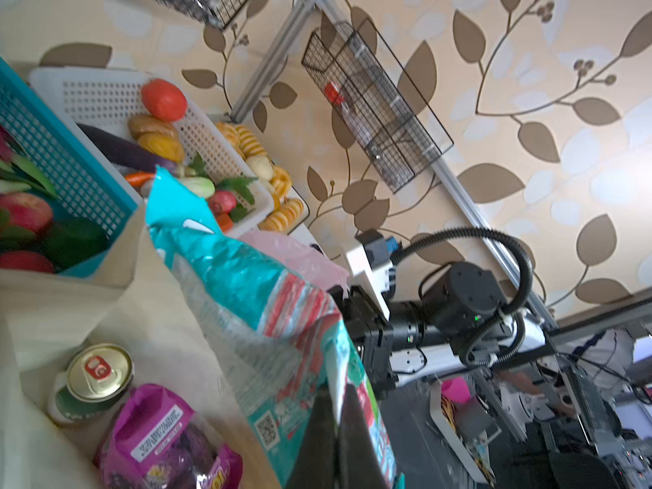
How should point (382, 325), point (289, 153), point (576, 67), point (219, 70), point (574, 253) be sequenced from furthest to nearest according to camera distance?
point (289, 153) > point (219, 70) > point (574, 253) > point (576, 67) > point (382, 325)

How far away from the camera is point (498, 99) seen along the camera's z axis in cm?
59.5

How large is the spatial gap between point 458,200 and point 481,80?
0.829 ft

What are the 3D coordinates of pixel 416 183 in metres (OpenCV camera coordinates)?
(0.249, -0.157, 0.737)

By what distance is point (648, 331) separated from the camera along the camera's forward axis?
23.44 inches

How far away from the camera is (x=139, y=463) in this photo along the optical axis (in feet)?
0.898

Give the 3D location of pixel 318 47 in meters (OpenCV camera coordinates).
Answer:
(-0.017, -0.454, 0.673)

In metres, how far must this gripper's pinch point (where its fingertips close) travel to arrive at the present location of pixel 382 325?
0.201

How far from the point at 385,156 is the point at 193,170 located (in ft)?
1.360

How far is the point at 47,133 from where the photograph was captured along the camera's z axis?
399mm

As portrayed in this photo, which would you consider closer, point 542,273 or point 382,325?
point 382,325

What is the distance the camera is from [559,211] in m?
0.608

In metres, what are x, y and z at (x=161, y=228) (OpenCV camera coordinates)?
(-0.065, -0.006, 0.111)

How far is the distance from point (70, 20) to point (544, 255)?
1025mm

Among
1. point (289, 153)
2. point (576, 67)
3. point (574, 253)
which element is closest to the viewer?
point (576, 67)

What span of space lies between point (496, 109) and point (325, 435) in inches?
29.07

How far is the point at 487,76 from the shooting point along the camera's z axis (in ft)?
1.940

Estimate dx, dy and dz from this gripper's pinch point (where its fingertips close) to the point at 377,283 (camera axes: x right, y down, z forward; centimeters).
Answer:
(5.4, -1.1, 20.0)

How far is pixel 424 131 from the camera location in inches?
25.84

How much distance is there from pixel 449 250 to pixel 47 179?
83.3 cm

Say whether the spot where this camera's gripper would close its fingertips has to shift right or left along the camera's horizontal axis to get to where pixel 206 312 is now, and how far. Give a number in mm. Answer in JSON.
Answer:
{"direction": "left", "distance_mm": 48}

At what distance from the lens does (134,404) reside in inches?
11.67

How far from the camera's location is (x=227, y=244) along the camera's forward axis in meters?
0.109

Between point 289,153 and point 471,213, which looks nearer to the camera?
point 471,213

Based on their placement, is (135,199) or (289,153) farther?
(289,153)

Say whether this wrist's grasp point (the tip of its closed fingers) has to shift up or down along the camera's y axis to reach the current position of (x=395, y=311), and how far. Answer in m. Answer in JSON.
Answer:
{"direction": "down", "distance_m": 0.024}

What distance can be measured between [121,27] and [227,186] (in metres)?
0.304
